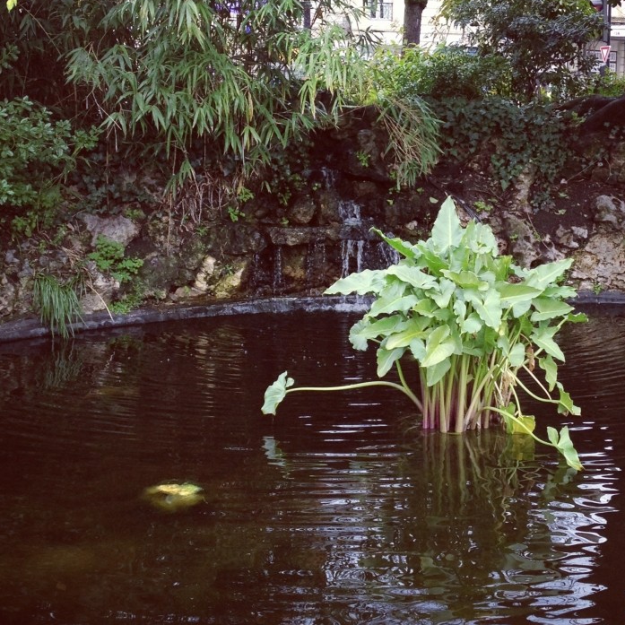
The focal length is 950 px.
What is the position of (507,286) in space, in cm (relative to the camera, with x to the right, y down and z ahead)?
(117, -16, 564)

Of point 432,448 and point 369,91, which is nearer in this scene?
point 432,448

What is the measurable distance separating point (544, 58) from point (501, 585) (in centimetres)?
1168

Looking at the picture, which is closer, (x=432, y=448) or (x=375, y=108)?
(x=432, y=448)

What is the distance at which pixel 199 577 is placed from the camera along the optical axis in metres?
4.10

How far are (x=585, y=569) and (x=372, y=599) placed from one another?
945 millimetres

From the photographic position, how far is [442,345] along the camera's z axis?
5.51 m

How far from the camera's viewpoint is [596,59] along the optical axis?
14672mm

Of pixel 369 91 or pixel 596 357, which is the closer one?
pixel 596 357

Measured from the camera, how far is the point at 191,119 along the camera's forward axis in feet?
31.6

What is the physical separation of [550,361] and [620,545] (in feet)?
6.14

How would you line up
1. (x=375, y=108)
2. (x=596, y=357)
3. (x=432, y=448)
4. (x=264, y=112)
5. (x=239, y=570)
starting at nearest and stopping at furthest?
(x=239, y=570), (x=432, y=448), (x=596, y=357), (x=264, y=112), (x=375, y=108)

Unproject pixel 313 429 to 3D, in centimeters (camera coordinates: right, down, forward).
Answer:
(1, 74, 604)

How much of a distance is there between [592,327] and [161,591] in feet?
20.5

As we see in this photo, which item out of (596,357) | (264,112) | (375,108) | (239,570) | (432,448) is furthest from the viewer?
(375,108)

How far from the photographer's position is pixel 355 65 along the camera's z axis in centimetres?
903

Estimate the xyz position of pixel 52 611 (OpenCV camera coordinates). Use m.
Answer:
(-1.01, 1.16, 3.81)

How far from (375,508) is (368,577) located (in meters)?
0.74

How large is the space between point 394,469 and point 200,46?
5.30 m

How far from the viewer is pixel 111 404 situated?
667 centimetres

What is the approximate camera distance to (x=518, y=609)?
147 inches

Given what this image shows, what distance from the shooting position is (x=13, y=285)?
9.43 meters

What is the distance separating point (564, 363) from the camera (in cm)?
762
